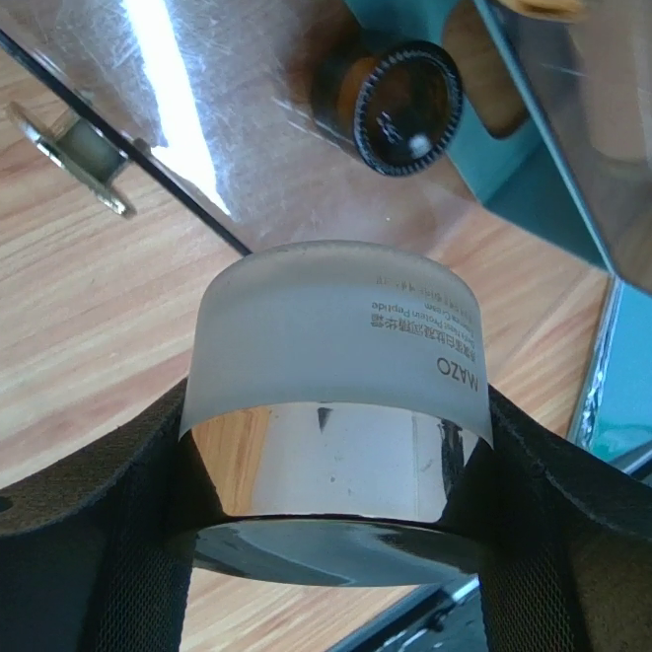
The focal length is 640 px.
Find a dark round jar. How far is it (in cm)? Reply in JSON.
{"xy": [387, 88], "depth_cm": 21.5}
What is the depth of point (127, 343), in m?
0.248
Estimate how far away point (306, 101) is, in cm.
24.0
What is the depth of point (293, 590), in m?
0.377
